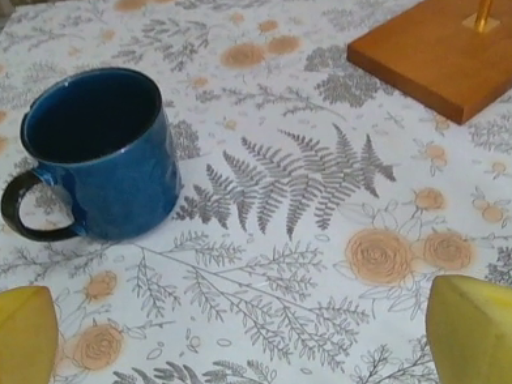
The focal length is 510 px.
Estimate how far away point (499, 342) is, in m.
0.07
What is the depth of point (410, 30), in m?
0.45
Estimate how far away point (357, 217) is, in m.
0.34
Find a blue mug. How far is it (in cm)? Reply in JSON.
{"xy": [97, 132], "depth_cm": 35.9}
